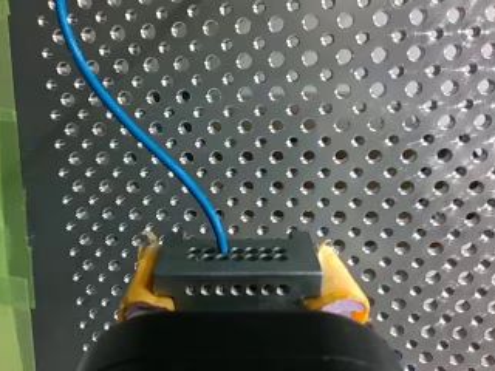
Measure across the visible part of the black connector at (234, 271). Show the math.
Real size ~ 4.0 cm
Edge pixels: (153, 271), (320, 271)
Apparent size = 320 - 153 = 167 px
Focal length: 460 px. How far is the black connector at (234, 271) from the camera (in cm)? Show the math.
Distance = focal length * real size / apparent size = 460 * 4.0 / 167 = 11.0 cm
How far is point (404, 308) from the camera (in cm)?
31.6
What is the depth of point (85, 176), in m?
0.328
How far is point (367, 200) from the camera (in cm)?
29.9
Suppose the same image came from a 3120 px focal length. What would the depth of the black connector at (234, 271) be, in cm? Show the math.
Distance = focal length * real size / apparent size = 3120 * 4.0 / 167 = 74.7 cm
